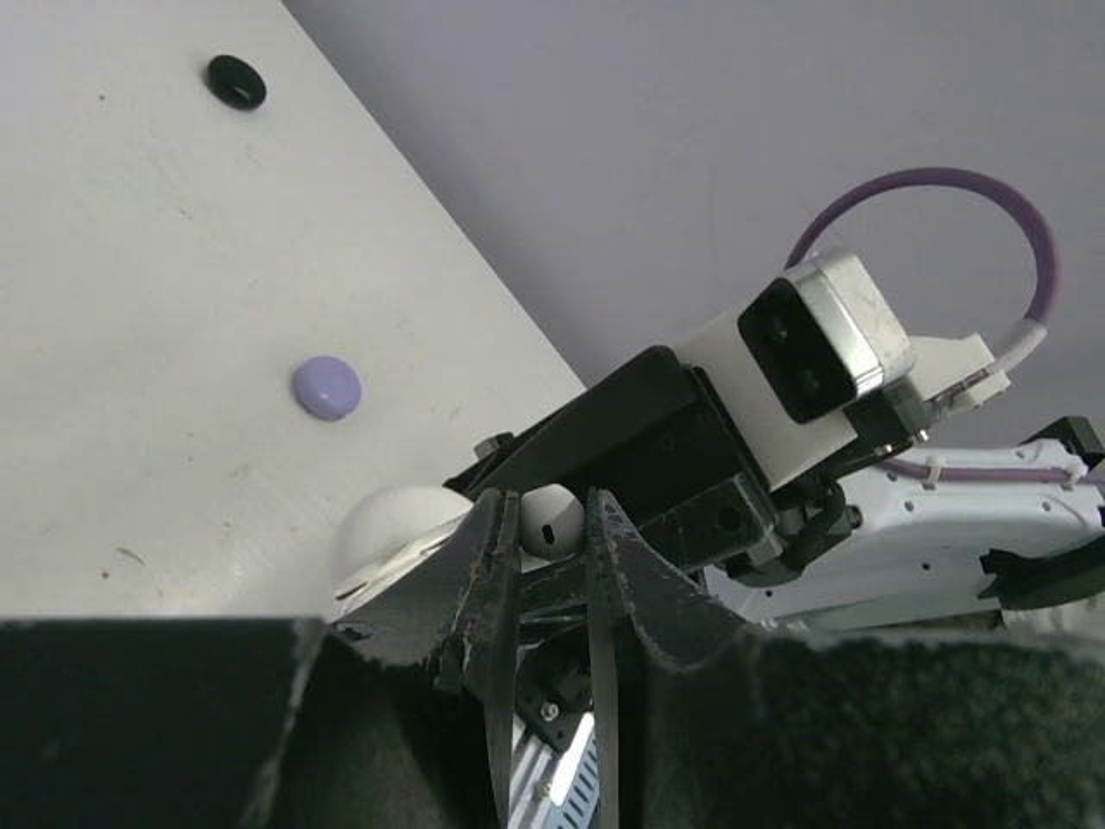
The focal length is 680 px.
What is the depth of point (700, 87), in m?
0.64
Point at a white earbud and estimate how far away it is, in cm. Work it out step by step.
Position in the image: (549, 510)
Edge pixels: (552, 484), (552, 560)
Apparent size = 560 - 484 = 76 px
Real size ~ 1.6 cm
Distance = focal length * real size / apparent size = 680 * 1.6 / 76 = 14.3 cm
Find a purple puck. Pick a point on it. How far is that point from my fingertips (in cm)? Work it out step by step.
Where the fingertips would meet: at (553, 503), depth ~ 14.9 cm
Purple puck: at (323, 384), depth ~ 49.8 cm
Ahead = object depth - fingertip depth = 49.8 - 14.9 = 34.9 cm
Right of the fingertips ~ -16.9 cm
Down from the fingertips ~ -4.5 cm
Distance = sqrt(ahead**2 + right**2 + down**2) = sqrt(34.9**2 + (-16.9)**2 + (-4.5)**2) = 39.0 cm
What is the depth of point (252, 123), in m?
0.59
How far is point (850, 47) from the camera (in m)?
0.58
